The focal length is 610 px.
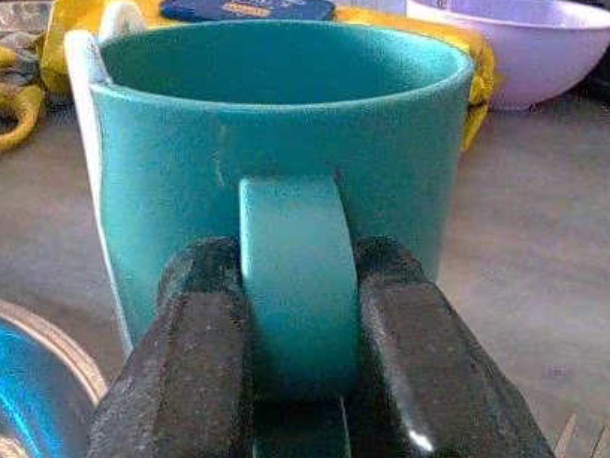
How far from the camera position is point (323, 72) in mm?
164

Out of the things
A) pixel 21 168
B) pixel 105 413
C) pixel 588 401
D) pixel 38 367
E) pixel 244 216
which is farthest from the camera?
pixel 21 168

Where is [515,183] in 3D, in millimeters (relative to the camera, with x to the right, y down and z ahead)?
(104, -23, 305)

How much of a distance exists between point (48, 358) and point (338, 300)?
0.284ft

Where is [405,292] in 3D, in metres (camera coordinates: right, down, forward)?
(0.012, 0.008, 0.074)

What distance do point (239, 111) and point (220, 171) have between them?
0.40 inches

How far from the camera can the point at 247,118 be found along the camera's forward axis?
0.294 ft

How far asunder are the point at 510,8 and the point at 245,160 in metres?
0.427

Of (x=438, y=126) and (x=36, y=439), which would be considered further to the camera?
(x=36, y=439)

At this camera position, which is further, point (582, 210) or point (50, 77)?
point (50, 77)

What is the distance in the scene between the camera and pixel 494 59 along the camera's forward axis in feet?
1.223

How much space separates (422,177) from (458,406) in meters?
0.056

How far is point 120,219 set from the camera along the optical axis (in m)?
0.108

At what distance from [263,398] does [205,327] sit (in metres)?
0.017

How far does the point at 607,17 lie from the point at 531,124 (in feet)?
0.358

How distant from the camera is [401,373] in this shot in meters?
0.063

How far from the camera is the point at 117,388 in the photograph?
0.209ft

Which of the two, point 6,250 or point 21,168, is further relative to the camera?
point 21,168

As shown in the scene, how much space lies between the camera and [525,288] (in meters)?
0.220

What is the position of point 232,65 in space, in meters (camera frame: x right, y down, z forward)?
(-0.019, -0.043, 0.159)

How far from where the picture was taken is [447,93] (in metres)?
0.106

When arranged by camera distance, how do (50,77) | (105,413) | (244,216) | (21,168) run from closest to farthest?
(105,413) < (244,216) < (21,168) < (50,77)

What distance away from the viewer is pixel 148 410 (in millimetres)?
59
